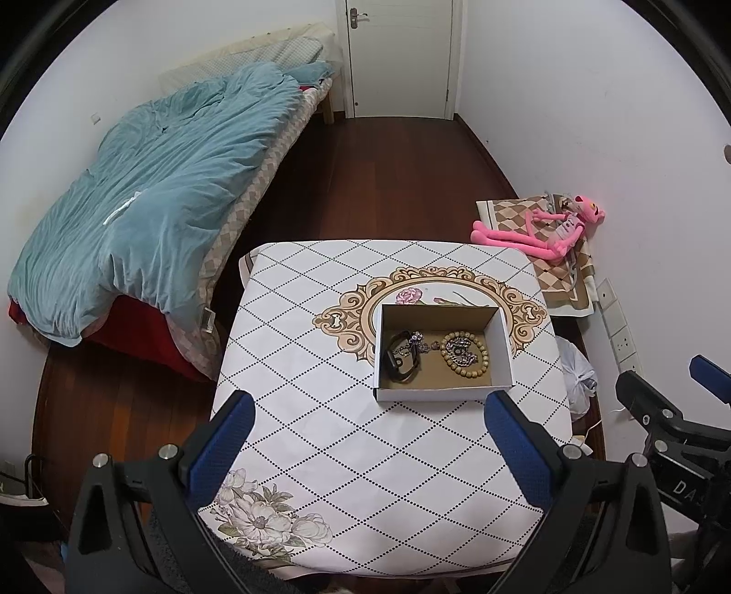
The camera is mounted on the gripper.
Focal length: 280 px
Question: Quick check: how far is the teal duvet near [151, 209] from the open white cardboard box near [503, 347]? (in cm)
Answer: 68.0

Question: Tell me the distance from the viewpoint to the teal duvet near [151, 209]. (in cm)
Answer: 41.7

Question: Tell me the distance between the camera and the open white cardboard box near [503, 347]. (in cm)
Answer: 35.1

